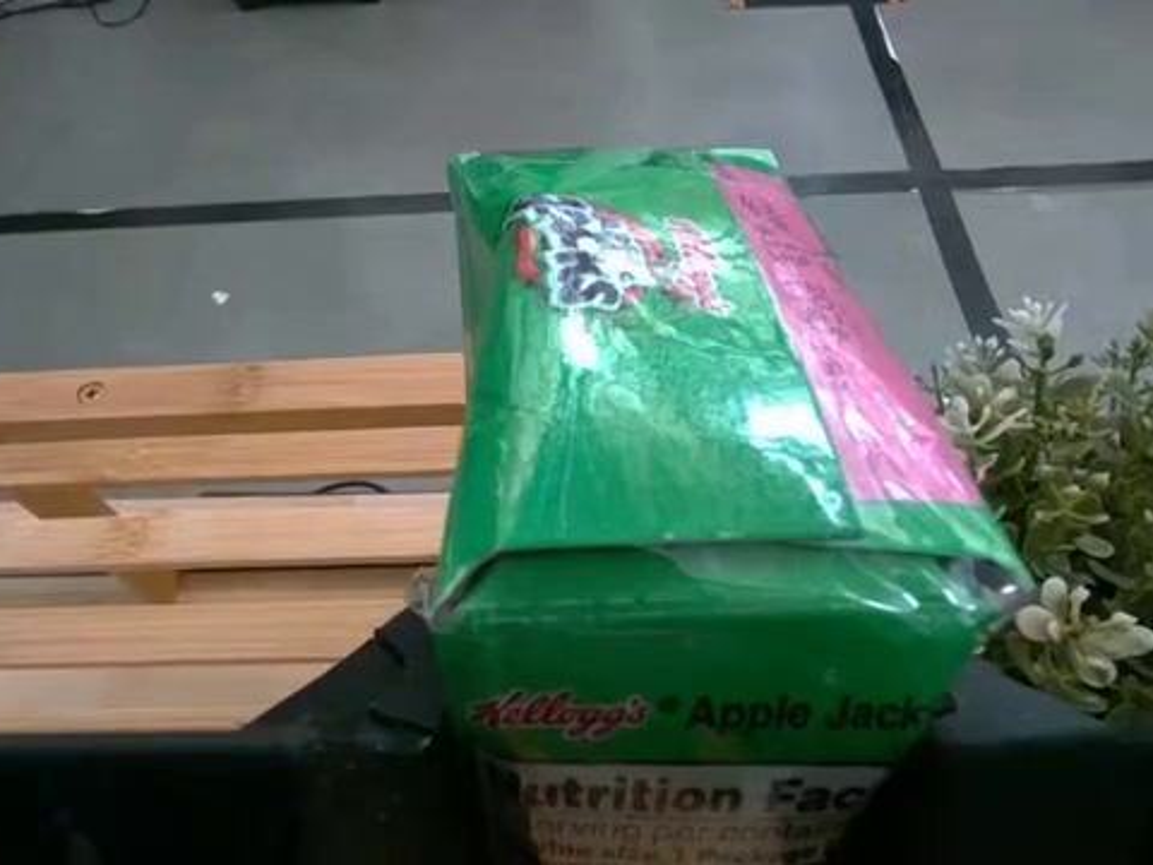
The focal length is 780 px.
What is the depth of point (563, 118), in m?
2.027
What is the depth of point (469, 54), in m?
2.233
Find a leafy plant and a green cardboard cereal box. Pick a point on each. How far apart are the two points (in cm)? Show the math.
Leafy plant: at (1144, 510), depth ≈ 14.7 cm
Green cardboard cereal box: at (695, 419), depth ≈ 6.1 cm
Gap in the image plane ≈ 10.3 cm
Depth gap = 14.7 - 6.1 = 8.6 cm
Distance = √(gap in the image plane² + depth gap²) = √(10.3² + 8.6²) = 13.4 cm
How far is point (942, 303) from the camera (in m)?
1.573
